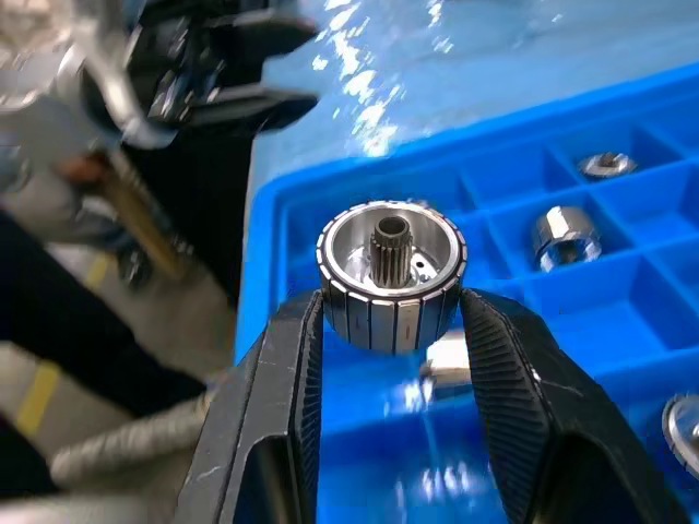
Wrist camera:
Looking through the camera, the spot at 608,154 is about 23.5 cm away.
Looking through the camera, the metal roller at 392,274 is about 10.1 cm away.
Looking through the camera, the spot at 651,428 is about 15.2 cm away.
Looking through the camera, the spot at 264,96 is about 21.0 cm away.
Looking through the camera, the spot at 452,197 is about 25.6 cm away.
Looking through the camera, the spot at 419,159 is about 24.3 cm away.
